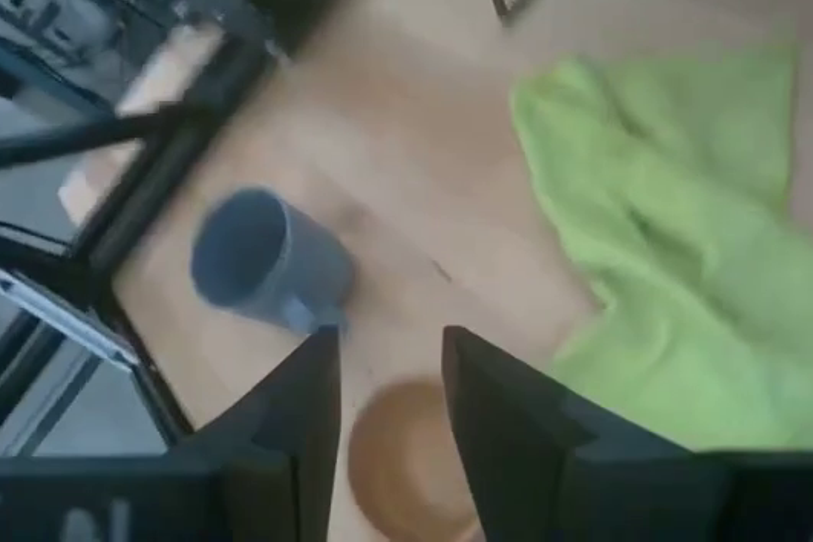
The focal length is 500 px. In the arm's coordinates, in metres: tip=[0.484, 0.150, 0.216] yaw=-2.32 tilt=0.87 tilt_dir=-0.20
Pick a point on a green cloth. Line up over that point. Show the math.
Green cloth: at (708, 355)
Spot straight below the gripper: (576, 413)
Offset right in the picture ≈ 0.068 m
Offset up in the picture ≈ 0.024 m
Picture right, in the arm's axes = (cos(yaw), sin(yaw)) = (cos(-2.32), sin(-2.32)) = (-0.681, -0.732)
Picture up, in the arm's axes = (-sin(yaw), cos(yaw)) = (0.732, -0.681)
Move = offset right * picture right + offset up * picture up = 0.068 * (-0.681, -0.732) + 0.024 * (0.732, -0.681) = (-0.029, -0.066) m
Goal = tip + move = (0.484, 0.150) + (-0.029, -0.066) = (0.455, 0.084) m
Length of the move = sqrt((-0.029)^2 + (-0.066)^2) = 0.072 m
Lined up before the move (within 0.02 m)? 0.072 >= 0.02, so no
